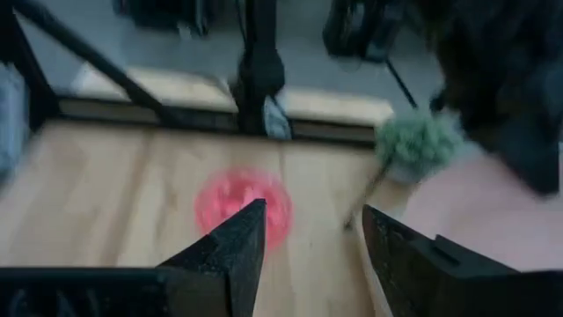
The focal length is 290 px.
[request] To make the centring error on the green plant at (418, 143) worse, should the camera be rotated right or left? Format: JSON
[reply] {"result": "left"}
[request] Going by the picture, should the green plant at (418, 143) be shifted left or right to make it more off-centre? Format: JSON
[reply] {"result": "right"}
